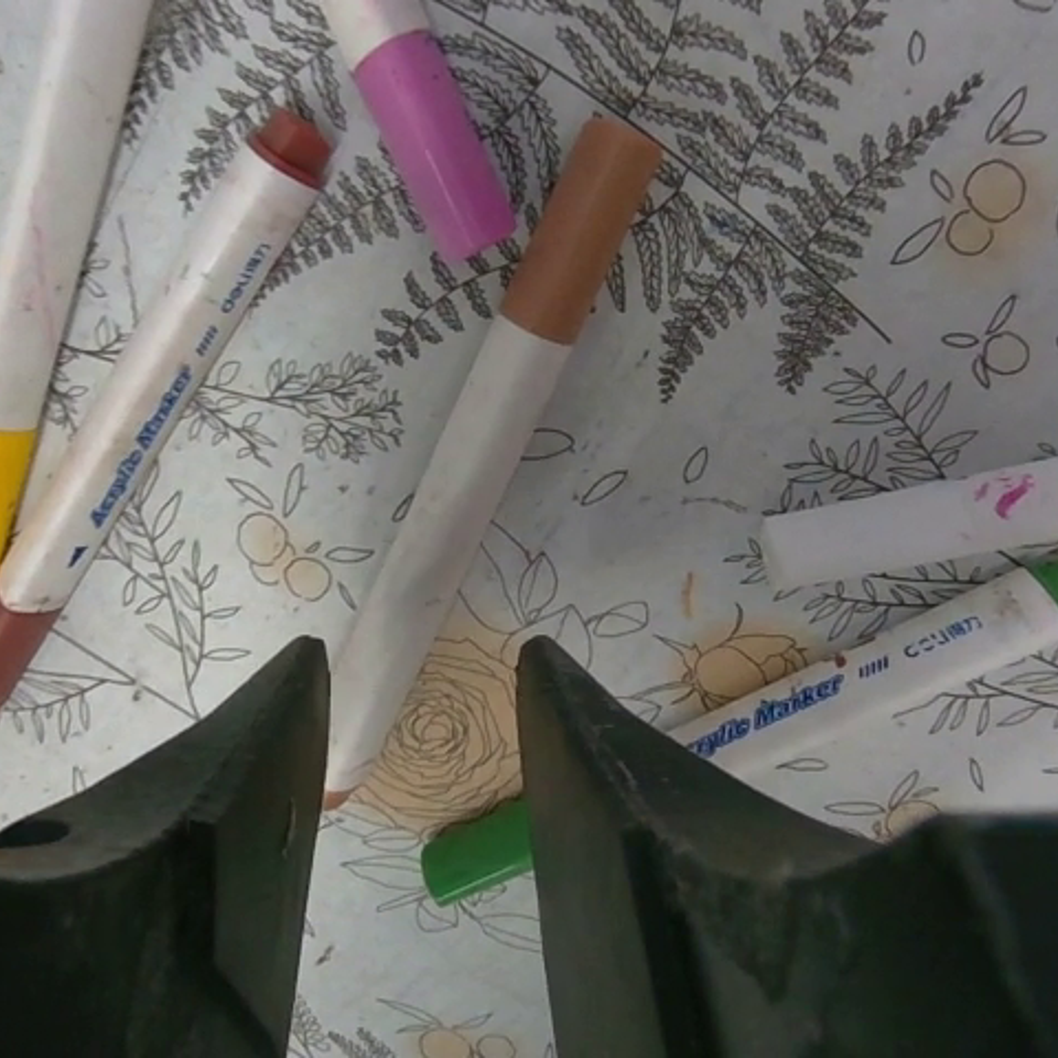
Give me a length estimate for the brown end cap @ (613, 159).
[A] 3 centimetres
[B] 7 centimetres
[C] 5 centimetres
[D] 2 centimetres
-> A
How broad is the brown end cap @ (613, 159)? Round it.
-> 1 centimetre
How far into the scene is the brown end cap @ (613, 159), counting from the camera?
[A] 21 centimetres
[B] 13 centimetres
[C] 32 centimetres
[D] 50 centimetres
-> B
